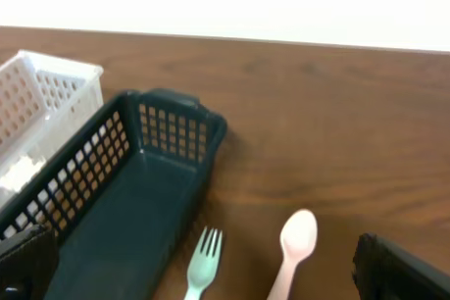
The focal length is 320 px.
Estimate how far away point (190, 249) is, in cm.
31.1
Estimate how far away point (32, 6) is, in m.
0.580
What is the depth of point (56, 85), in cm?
39.3
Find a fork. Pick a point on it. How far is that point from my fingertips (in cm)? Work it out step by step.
Where the fingertips would meet: pixel (202, 254), depth ≈ 9.5 cm
Fork: pixel (204, 261), depth ≈ 30.0 cm
Forward = object depth − fingertip depth = 30.0 − 9.5 = 20.5 cm
Right of the fingertips ≈ 0.2 cm
Down from the fingertips ≈ 8.2 cm
Total distance = √(forward² + right² + down²) = √(20.5² + 0.2² + 8.2²) = 22.1 cm
